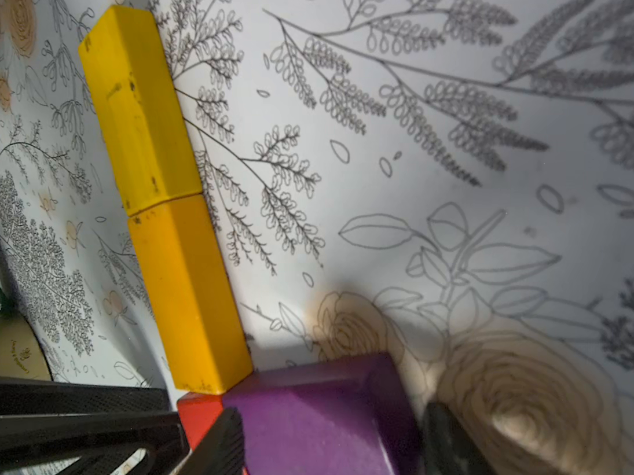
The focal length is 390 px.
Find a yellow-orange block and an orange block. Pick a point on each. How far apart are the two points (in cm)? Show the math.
Yellow-orange block: pixel (172, 228), depth ≈ 12.4 cm
Orange block: pixel (199, 407), depth ≈ 13.1 cm
Difference in the image plane ≈ 5.7 cm
Depth difference = 13.1 − 12.4 = 0.7 cm
Distance = √(difference in the image plane² + depth difference²) = √(5.7² + 0.7²) = 5.7 cm
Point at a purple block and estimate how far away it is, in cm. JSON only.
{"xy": [330, 426], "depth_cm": 9.8}
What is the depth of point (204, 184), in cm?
13.4
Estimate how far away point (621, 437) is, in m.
0.07
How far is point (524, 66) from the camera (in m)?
0.07
